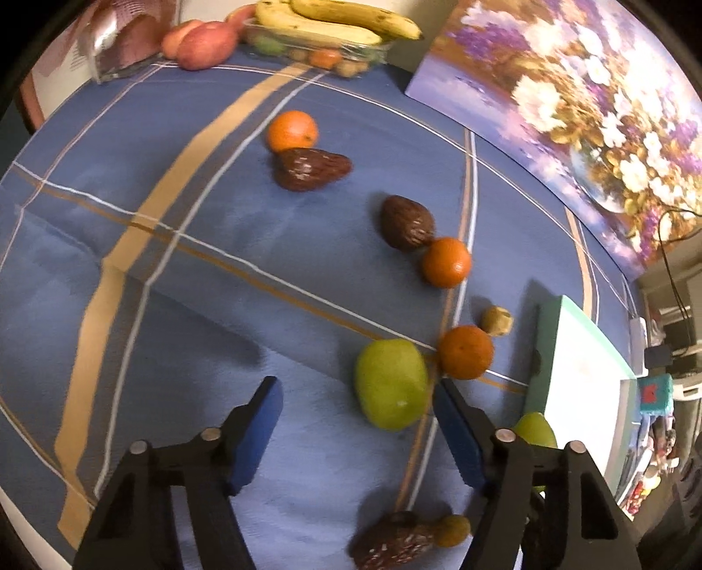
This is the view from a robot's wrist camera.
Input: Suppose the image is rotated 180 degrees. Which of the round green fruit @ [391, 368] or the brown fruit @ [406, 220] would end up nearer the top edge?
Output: the round green fruit
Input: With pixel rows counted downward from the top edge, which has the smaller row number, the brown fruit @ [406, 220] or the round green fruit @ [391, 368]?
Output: the brown fruit
